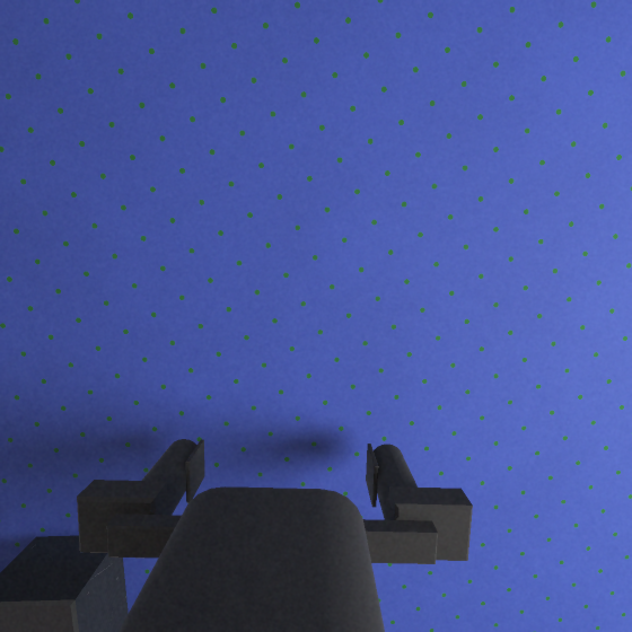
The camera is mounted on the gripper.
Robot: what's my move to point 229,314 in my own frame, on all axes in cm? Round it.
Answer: Go 3cm to the left, 6cm up and 2cm forward.
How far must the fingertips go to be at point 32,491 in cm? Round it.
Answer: Approximately 12cm.
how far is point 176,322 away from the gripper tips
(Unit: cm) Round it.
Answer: Estimated at 8cm.
